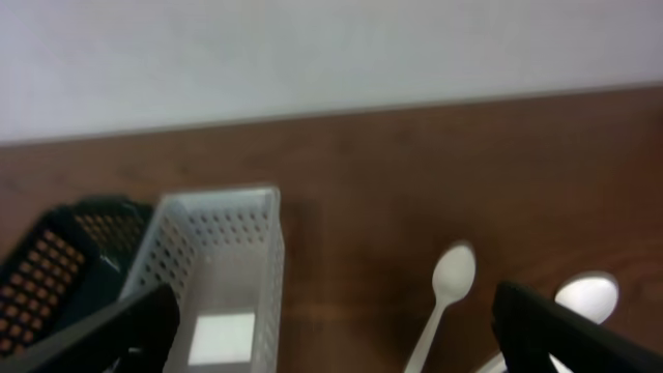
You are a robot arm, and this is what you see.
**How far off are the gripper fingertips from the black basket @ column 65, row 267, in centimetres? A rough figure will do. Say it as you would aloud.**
thirty-nine centimetres

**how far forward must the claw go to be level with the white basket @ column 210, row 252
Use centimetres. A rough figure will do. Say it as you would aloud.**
twenty-five centimetres

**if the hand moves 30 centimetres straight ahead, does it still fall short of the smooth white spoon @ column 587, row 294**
no

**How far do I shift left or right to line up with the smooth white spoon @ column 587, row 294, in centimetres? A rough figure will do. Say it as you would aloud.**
right: twenty-four centimetres

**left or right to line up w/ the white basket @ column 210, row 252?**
left

